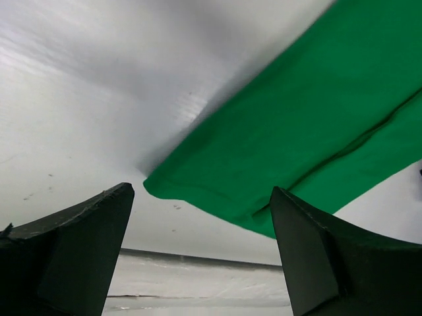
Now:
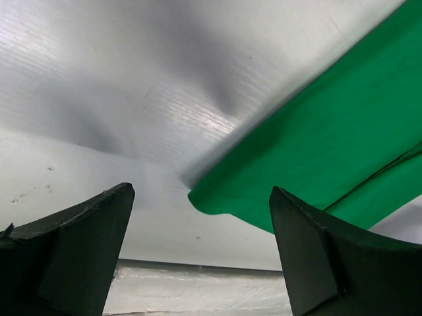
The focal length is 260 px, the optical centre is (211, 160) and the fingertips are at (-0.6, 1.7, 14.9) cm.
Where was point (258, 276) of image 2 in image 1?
[235, 267]
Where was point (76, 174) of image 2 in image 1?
[68, 178]
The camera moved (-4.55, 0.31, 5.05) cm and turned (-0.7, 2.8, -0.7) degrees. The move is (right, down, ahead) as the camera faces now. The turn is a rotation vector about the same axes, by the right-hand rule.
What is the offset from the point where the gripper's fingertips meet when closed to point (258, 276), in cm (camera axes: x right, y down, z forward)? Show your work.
Match in image 1: (235, 267)
Lens distortion: small
Corrected for the turn = (235, 267) rotated by (0.7, -2.8, 0.7) degrees = (221, 263)
Parallax in x = 221 - 258 = -37 px
Pixels from centre = 221 - 211 = 10 px
Depth = (focal length * move right - pixels from centre * move ahead) / parallax = (260 * (-4.55) - 10 * 5.05) / (-37) = (-1183 - 50.5) / (-37) = -1233.5 / (-37) = 33.3 cm
Right of the camera: about 6.1 cm
Down from the camera: about 15.0 cm
From the fingertips = (right, down, depth) - fingertips = (6.1, 15.0, 33.3) - (-0.6, 1.7, 14.9) = (6.7, 13.3, 18.4) cm
If I closed now, would that point be between the fingertips? no
